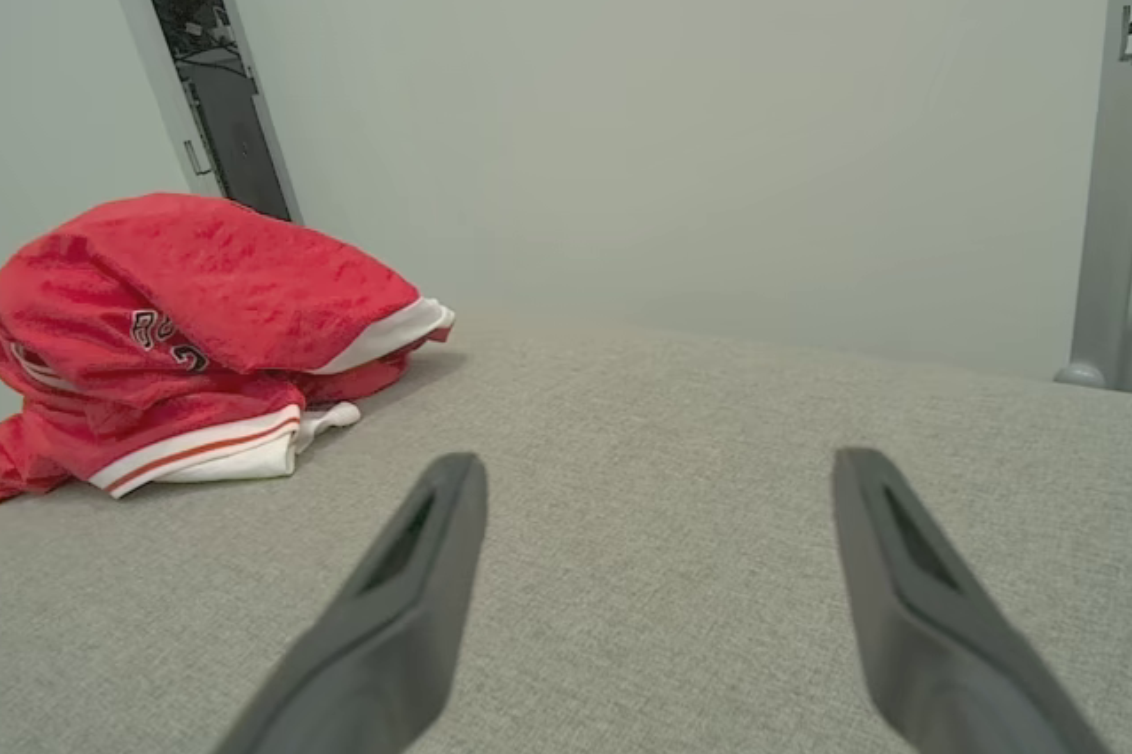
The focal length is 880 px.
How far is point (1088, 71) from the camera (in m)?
0.595
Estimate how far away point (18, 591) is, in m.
0.387
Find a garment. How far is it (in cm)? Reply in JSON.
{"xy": [194, 341], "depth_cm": 41.9}
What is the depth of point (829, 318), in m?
0.793
